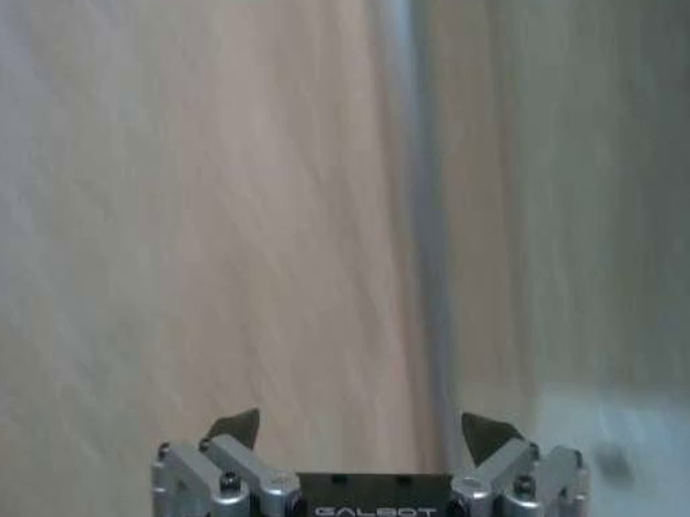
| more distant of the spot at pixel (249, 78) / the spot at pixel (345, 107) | the spot at pixel (345, 107) |
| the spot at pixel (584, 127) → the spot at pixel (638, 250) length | 10 centimetres |
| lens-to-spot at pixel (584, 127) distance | 41 centimetres |
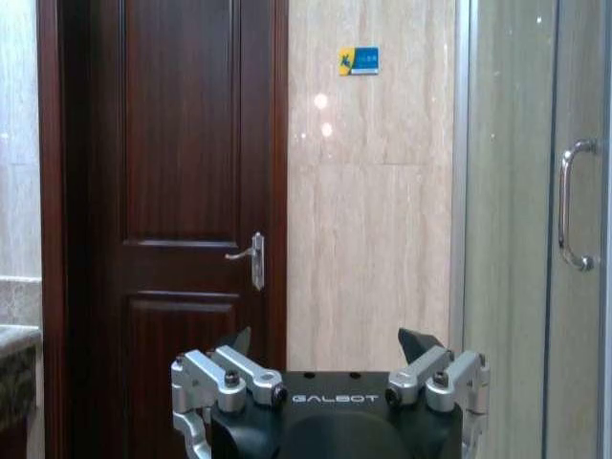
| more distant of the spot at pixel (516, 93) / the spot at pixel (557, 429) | the spot at pixel (516, 93) |
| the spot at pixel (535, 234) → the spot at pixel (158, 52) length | 120 centimetres |
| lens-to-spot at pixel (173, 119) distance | 110 centimetres |
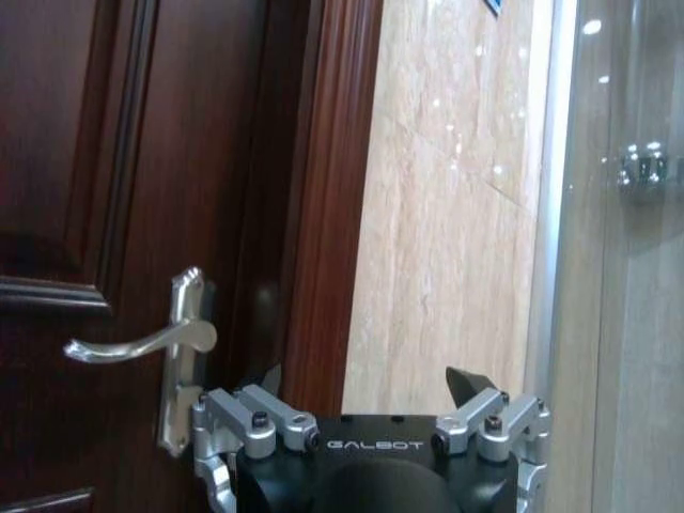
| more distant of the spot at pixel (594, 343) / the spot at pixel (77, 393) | the spot at pixel (594, 343) |
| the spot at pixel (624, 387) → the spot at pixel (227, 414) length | 153 centimetres |
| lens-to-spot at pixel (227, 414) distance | 14 centimetres |
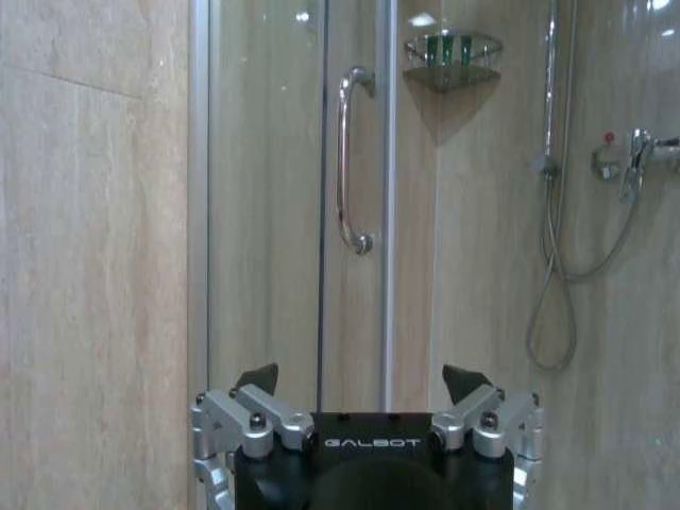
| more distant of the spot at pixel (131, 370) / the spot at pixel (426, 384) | the spot at pixel (426, 384) |
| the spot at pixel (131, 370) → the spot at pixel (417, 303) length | 85 centimetres |
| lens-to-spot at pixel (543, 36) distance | 97 centimetres |
